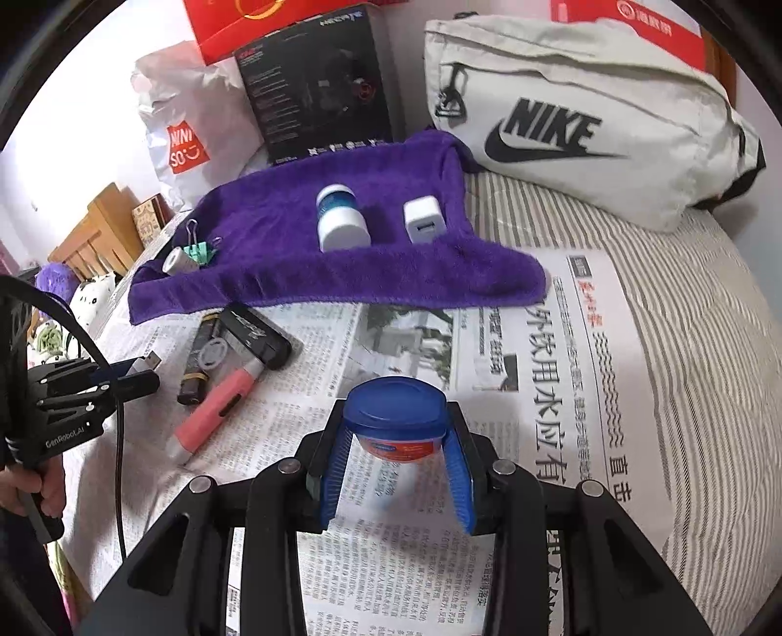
- the white charger at (424, 221) depth (inches): 7.8
- grip width for the blue-lidded jar at (397, 418) (inches): 1.5
- nearer of the blue-lidded jar at (397, 418) and the Nike bag at (587, 111): blue-lidded jar
